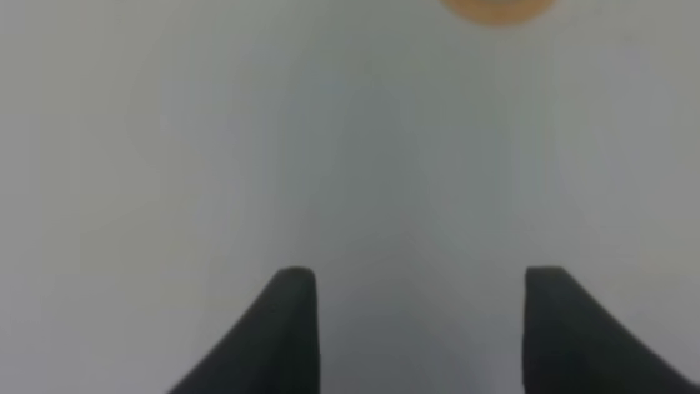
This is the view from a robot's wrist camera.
(1) The gripper needs to line up with the orange coaster located at <495, 13>; what side-to-side move does that take?
Solution: right 3.7 cm
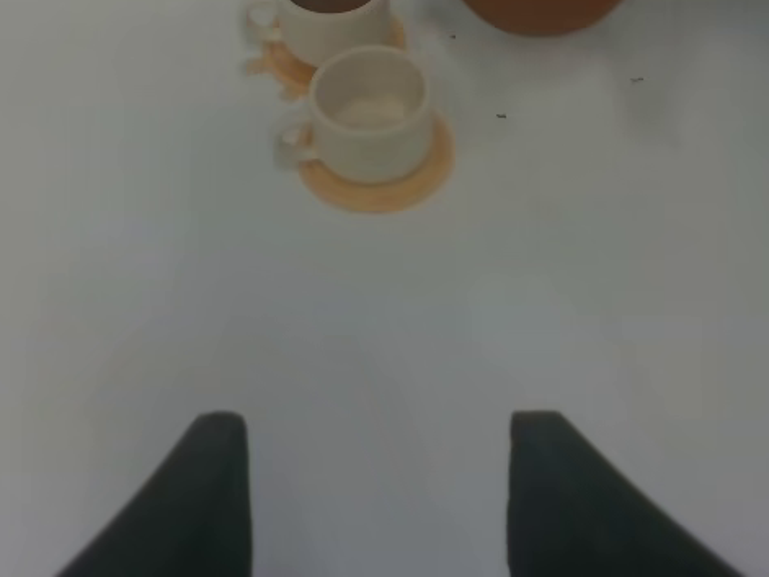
(2) The gripper needs to line up with the round orange coaster located at <392, 196>; what side-to-side move does that take?
Solution: right 1.0 cm
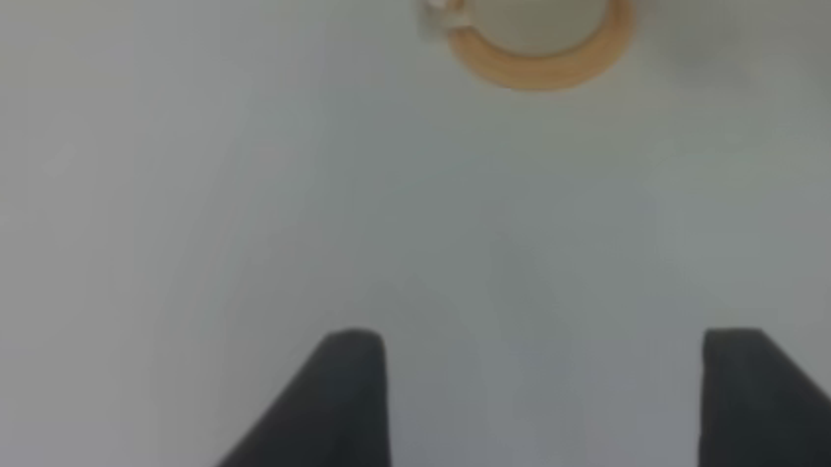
(3) The gripper needs to line up with the round orange coaster located at <560, 71>; what side-to-side move does that take?
Solution: right 1.0 cm
